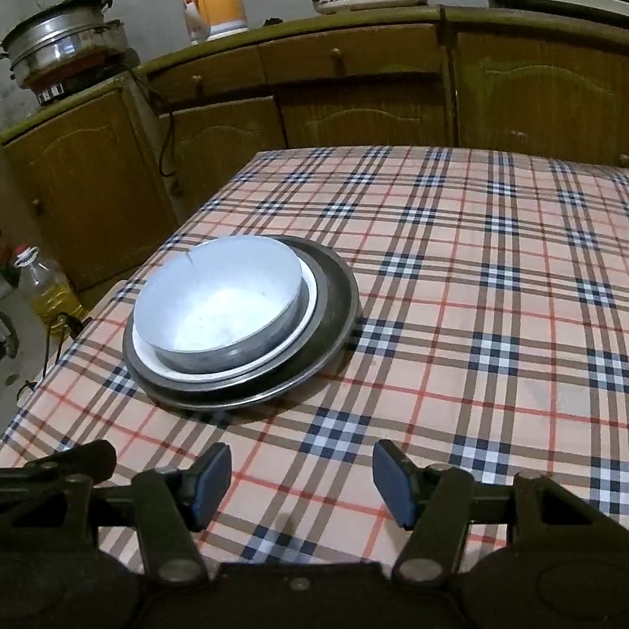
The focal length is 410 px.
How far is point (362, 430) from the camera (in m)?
0.28
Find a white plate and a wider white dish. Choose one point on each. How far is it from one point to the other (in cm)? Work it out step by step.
White plate: at (145, 352), depth ≈ 30.6 cm
Wider white dish: at (219, 305), depth ≈ 32.3 cm
Gap across the image ≈ 6.7 cm
Depth gap = 32.3 - 30.6 = 1.7 cm
Distance = sqrt(gap across the image^2 + depth gap^2) = sqrt(6.7^2 + 1.7^2) = 6.9 cm
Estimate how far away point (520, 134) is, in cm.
63.6
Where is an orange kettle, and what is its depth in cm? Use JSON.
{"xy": [213, 5], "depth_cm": 74.9}
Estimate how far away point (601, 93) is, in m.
0.49
